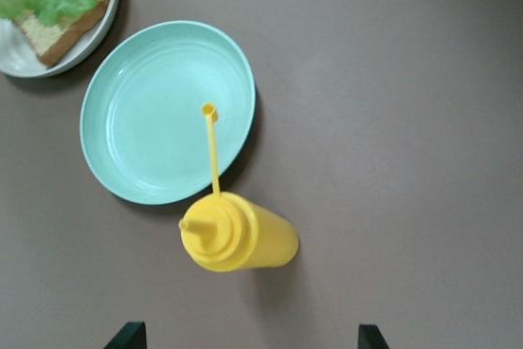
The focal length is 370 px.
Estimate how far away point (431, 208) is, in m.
0.325
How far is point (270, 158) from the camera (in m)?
0.367
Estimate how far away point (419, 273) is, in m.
0.317
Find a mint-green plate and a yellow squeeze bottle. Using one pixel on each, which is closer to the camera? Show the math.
Mint-green plate: pixel (143, 138), depth ≈ 39.7 cm
Yellow squeeze bottle: pixel (230, 233), depth ≈ 20.3 cm
Compare the depths: 20.3 < 39.7
Closer to the camera: yellow squeeze bottle
